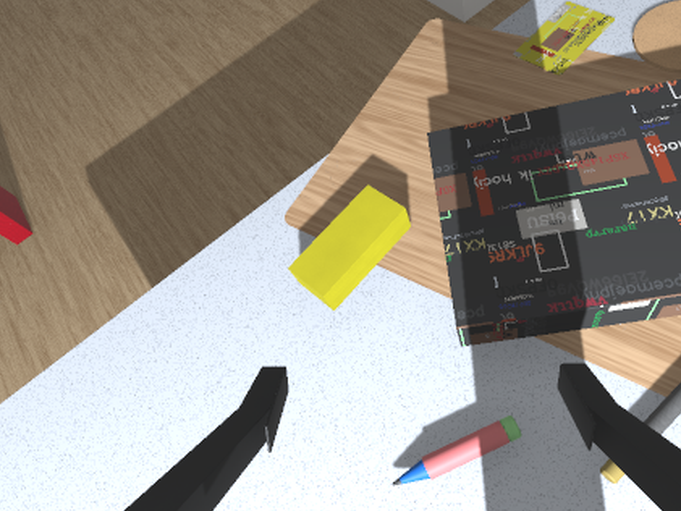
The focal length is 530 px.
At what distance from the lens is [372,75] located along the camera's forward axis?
171.3 cm

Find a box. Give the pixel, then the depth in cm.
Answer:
(639, 209), 34.9 cm

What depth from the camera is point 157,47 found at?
2121mm

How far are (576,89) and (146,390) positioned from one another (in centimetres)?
45.0

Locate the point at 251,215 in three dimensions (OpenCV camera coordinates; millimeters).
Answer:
(-81, -36, 496)

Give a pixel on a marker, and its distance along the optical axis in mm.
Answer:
[463,451], 327 mm

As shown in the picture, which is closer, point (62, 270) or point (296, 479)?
point (296, 479)

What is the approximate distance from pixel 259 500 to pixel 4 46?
2734 mm

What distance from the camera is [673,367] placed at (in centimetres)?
32.8

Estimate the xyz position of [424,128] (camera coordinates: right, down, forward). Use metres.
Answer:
(0.079, -0.118, 0.489)

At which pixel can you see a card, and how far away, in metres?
[563,38], 0.494 metres

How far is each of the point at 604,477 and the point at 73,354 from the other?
43.2cm

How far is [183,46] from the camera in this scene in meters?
2.080

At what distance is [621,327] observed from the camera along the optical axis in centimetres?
35.0

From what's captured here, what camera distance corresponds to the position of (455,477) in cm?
33.5

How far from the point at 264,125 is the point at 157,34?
2.550 ft

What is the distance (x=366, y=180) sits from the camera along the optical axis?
18.82 inches

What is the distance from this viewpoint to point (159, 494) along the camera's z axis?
125mm

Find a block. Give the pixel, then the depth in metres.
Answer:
[351, 246], 0.414 metres
